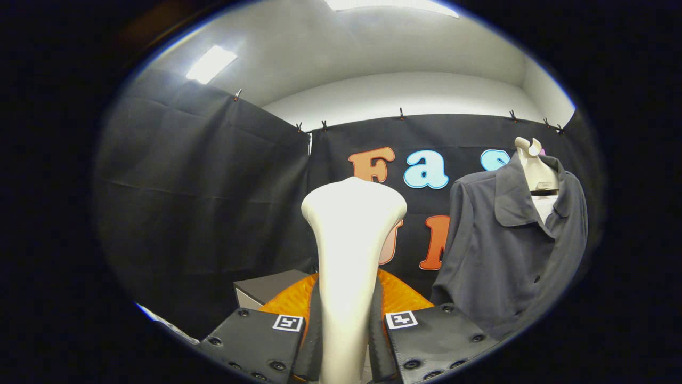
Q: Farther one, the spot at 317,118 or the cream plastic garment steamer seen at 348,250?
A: spot at 317,118
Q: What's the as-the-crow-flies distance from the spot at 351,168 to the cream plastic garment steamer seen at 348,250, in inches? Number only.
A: 38.7
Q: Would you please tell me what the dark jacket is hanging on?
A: On a pale hanger
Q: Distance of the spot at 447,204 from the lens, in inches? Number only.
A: 30.3
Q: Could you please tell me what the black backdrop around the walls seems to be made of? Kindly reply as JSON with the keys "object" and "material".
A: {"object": "black backdrop", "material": "fabric"}
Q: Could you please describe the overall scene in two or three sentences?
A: A gripper with black jaws and square printed markers holds a smooth cream object with a wide, rounded top. On the right, a dark collared jacket is hung up, and behind it black sheets clipped along the top carry colourful cut-out letters in orange and light blue. Bright ceiling lights shine above, and the fisheye view is framed by a dark border.
